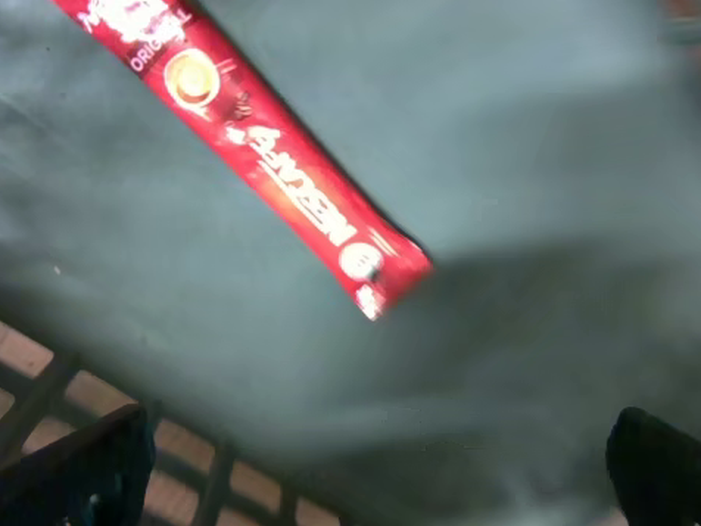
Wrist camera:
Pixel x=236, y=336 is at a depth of 20.1 centimeters.
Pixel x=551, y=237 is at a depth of 19.0 centimeters.
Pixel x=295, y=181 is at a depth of 16.6 centimeters.
